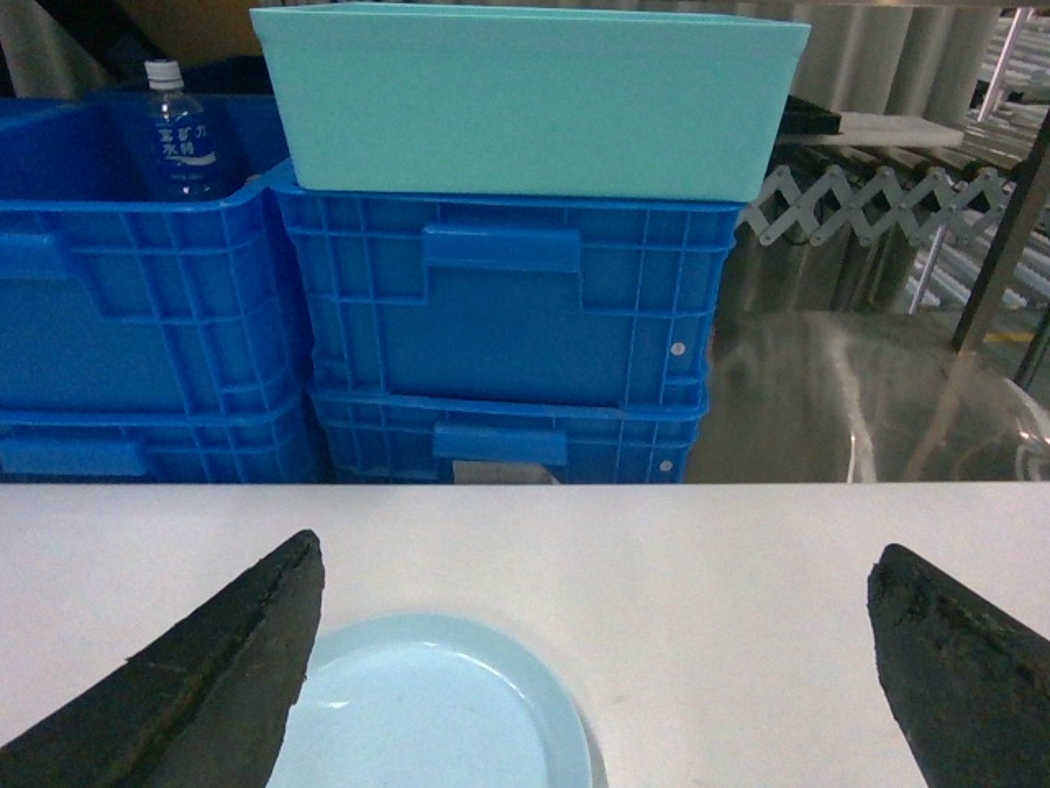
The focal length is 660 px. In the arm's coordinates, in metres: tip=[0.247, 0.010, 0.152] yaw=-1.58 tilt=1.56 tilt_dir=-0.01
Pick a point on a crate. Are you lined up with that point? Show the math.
Crate: at (384, 439)
Spot straight below the gripper: below the picture
Error right in the picture ≈ -0.135 m
Error up in the picture ≈ 0.363 m
Picture right, in the arm's axes = (cos(yaw), sin(yaw)) = (cos(-1.58), sin(-1.58)) = (-0.009, -1.000)
Picture up, in the arm's axes = (-sin(yaw), cos(yaw)) = (1.000, -0.009)
Move = error right × picture right + error up × picture up = -0.135 × (-0.009, -1.000) + 0.363 × (1.000, -0.009) = (0.364, 0.132) m
Goal = tip + move = (0.247, 0.010) + (0.364, 0.132) = (0.611, 0.142) m
Length of the move = √(0.364² + 0.132²) = 0.387 m
Lined up (within 0.02 m)? 0.387 ≥ 0.02, so no
